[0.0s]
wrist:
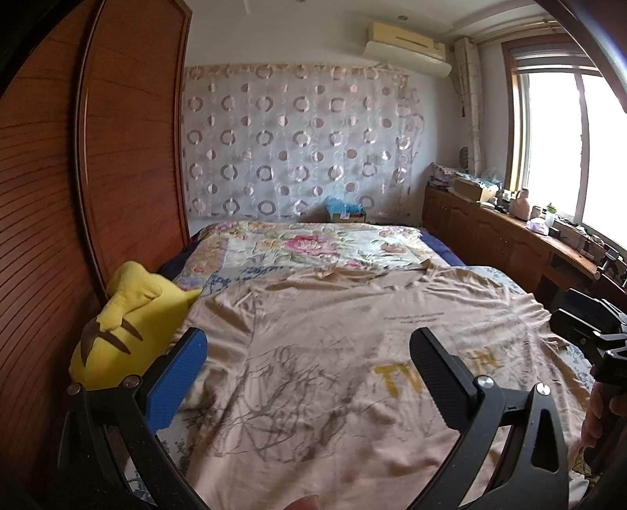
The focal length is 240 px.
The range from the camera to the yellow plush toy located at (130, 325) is 0.39 metres.
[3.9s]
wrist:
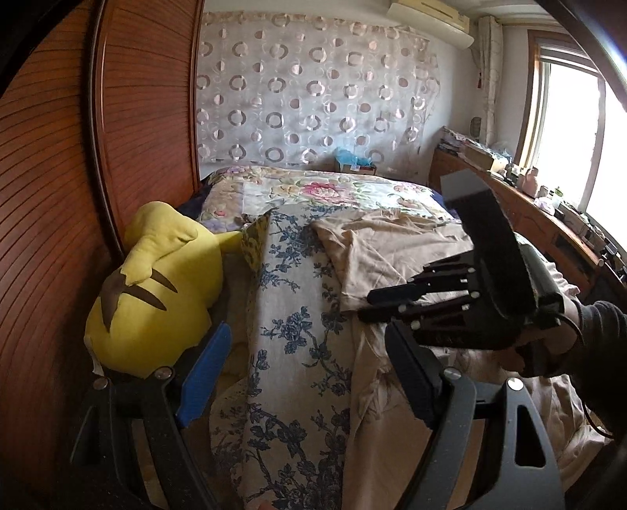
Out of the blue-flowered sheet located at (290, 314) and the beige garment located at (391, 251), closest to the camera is the blue-flowered sheet.
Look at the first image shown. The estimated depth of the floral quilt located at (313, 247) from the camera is 1.21 metres.
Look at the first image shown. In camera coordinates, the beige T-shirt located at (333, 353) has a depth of 0.26 metres.
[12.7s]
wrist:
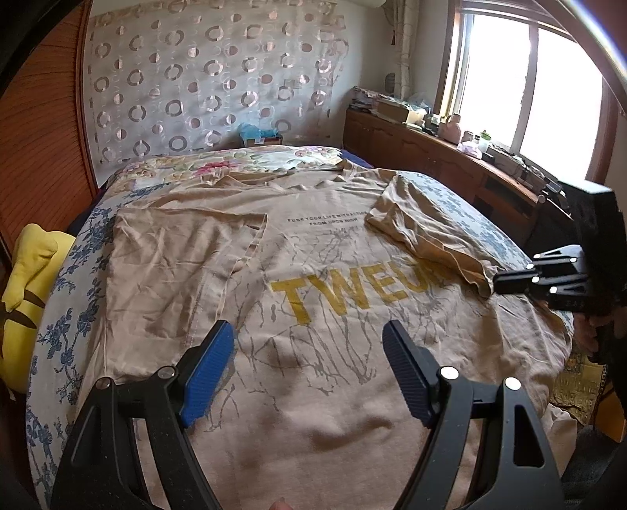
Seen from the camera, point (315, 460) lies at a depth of 0.09 metres.
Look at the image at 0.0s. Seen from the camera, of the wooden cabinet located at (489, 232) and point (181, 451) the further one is the wooden cabinet located at (489, 232).
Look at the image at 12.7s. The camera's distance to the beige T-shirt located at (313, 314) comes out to 0.17 metres.
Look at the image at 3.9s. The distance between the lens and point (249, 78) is 1.42 metres.
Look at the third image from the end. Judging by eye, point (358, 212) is 1.97 metres from the camera.
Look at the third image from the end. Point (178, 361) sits 0.08 metres from the camera.
